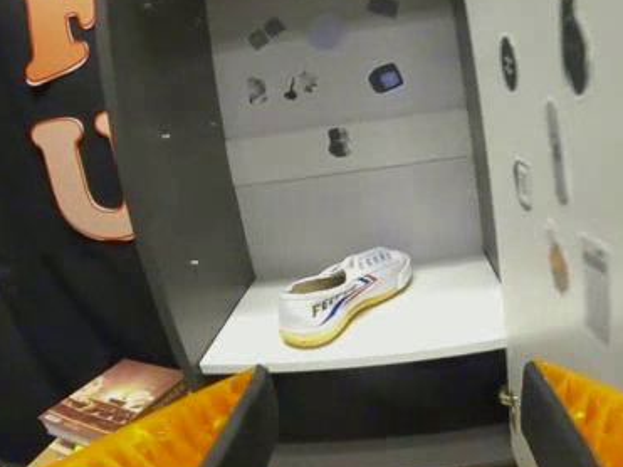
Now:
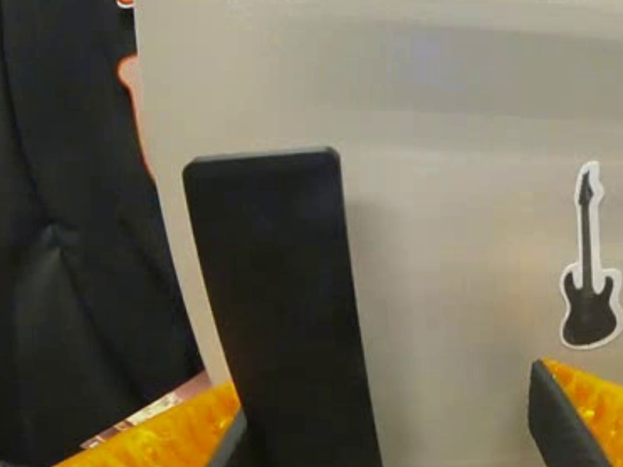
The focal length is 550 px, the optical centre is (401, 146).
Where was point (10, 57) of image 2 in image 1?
out of view
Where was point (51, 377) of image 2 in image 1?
[2, 389]
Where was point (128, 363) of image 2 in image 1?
[62, 373]
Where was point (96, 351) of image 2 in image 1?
[36, 365]
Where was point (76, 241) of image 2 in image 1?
[9, 273]
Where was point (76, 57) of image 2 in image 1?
out of view
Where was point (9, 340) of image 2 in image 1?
out of view
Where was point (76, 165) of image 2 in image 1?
[3, 210]
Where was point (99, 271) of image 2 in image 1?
[31, 297]
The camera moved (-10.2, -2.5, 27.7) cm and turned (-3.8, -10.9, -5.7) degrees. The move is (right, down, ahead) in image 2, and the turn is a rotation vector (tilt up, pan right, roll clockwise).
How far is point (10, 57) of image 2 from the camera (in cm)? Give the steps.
Match in image 1: out of view, so can't triangulate
Estimated depth ~ 89.1 cm
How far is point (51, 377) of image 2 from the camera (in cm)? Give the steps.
Match in image 1: (2, 389)
Lens distortion: too large to triangulate
Estimated depth ~ 84.1 cm
